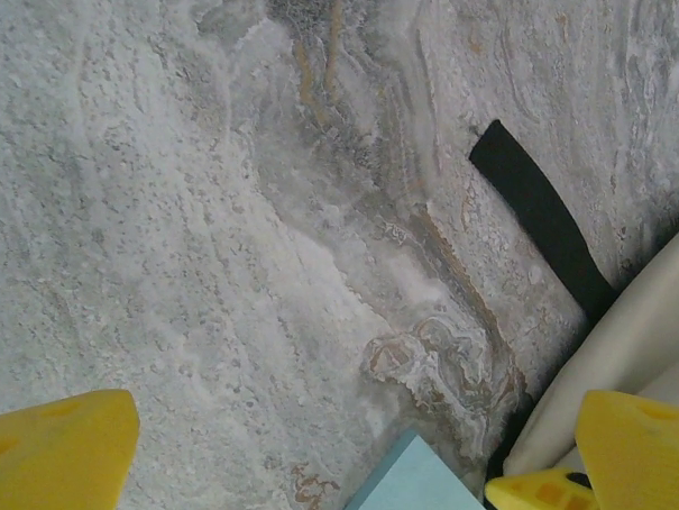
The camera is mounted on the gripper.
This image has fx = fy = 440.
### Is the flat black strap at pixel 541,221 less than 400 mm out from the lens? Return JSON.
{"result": true}

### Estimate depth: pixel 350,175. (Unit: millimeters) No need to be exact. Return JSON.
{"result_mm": 171}

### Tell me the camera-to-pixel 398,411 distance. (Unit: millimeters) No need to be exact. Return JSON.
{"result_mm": 201}

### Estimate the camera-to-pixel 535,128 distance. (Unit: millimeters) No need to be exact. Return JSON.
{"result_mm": 217}

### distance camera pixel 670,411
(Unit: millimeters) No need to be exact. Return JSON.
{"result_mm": 78}

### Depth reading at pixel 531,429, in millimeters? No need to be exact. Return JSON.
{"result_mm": 232}

